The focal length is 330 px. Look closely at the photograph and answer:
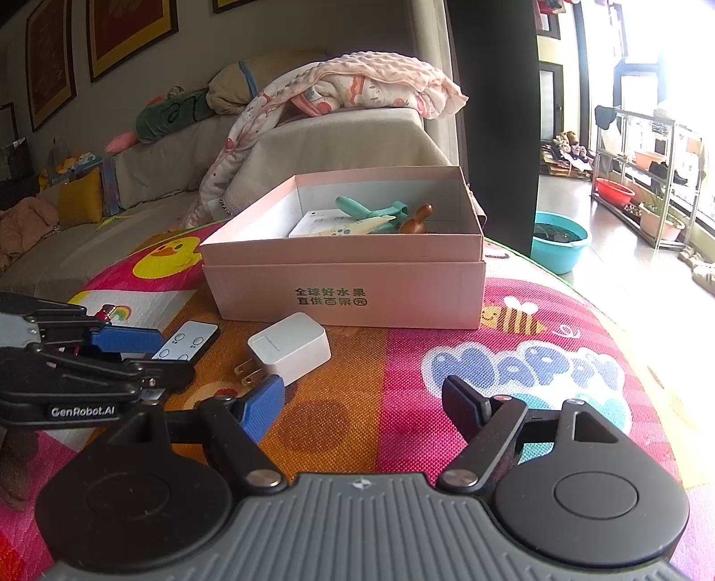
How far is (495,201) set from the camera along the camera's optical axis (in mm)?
962

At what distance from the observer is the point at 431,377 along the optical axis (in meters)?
0.187

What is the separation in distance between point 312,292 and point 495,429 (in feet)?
0.544

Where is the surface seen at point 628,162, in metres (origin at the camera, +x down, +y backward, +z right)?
(-0.932, -1.557, 1.791)

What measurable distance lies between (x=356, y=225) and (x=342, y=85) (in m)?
0.307

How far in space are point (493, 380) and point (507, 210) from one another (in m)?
0.960

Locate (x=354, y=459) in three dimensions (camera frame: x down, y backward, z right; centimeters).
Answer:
(7.6, -14.9, -0.3)

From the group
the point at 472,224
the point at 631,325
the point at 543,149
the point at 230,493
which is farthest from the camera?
the point at 543,149

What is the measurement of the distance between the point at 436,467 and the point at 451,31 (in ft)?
2.992

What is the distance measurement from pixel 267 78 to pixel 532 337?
45.17 inches

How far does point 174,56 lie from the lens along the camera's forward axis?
3.399 feet

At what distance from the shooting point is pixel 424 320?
0.218 meters

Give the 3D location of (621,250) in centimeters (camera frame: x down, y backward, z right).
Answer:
(-27.5, -138.0, 140.3)

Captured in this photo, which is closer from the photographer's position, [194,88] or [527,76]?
[527,76]

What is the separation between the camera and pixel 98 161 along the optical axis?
3.906 feet

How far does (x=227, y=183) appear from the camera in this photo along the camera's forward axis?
0.552 metres

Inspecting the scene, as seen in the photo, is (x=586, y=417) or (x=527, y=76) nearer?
(x=586, y=417)

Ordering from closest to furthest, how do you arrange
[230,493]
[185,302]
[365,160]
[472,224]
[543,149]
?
[230,493], [472,224], [185,302], [365,160], [543,149]

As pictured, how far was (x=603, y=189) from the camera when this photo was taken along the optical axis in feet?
6.233

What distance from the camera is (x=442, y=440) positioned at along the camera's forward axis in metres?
0.150

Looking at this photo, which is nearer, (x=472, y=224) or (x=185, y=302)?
(x=472, y=224)

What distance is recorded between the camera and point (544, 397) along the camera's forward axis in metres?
0.161

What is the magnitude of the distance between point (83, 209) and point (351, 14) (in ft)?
4.876
